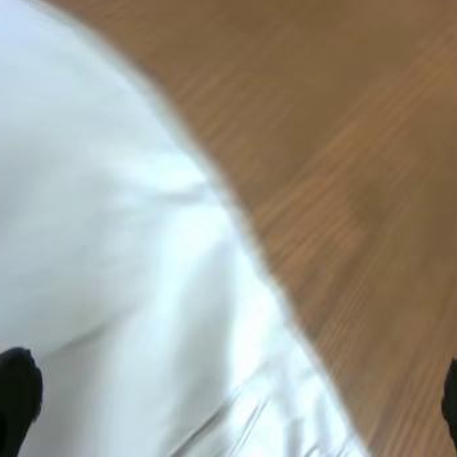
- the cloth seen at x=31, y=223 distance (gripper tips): 6.8 in
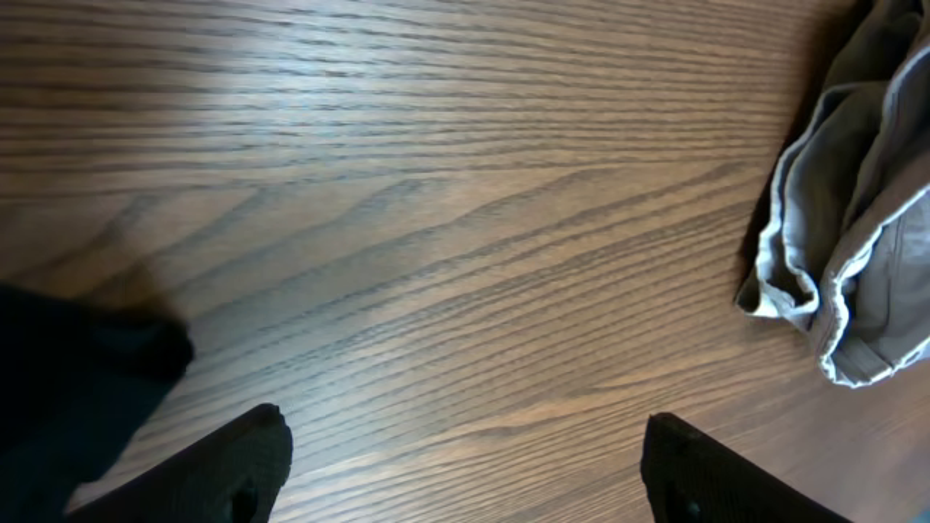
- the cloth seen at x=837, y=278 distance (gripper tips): 10.9 in
